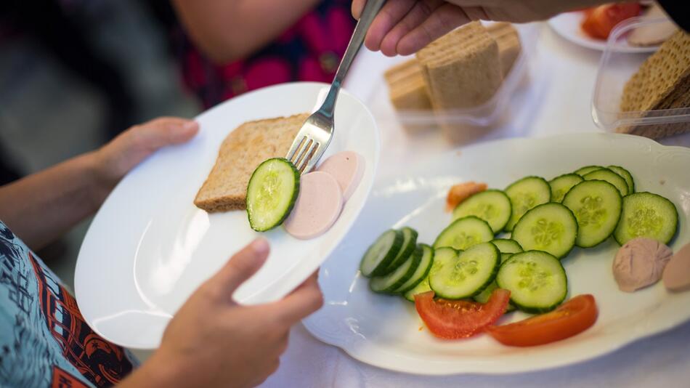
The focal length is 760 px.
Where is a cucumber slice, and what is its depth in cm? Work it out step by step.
Pixel: (272, 193)
Endpoints: (258, 231), (284, 158)
Size in pixels = √((284 − 258)² + (231 − 158)²) = 77 px
Physical size ≈ 5.2 cm
Distance = focal length × physical size ÷ size in pixels = 760 × 5.2 ÷ 77 = 51.3 cm
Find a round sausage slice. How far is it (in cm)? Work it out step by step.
Pixel: (314, 205)
Endpoints: (299, 238), (330, 174)
Size in pixels = √((330 − 299)² + (238 − 174)²) = 71 px
Physical size ≈ 4.7 cm
Distance = focal length × physical size ÷ size in pixels = 760 × 4.7 ÷ 71 = 50.3 cm
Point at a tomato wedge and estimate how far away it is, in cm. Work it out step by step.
Pixel: (549, 325)
Endpoints: (494, 338), (597, 310)
Size in pixels = √((597 − 494)² + (338 − 310)²) = 107 px
Physical size ≈ 6.4 cm
Distance = focal length × physical size ÷ size in pixels = 760 × 6.4 ÷ 107 = 45.5 cm
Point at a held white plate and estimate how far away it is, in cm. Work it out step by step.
Pixel: (195, 240)
Endpoints: (79, 307), (367, 109)
Size in pixels = √((367 − 79)² + (307 − 109)²) = 349 px
Physical size ≈ 25.1 cm
Distance = focal length × physical size ÷ size in pixels = 760 × 25.1 ÷ 349 = 54.7 cm
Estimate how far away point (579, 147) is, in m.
0.543
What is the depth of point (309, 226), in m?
0.493
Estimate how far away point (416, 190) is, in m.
0.592
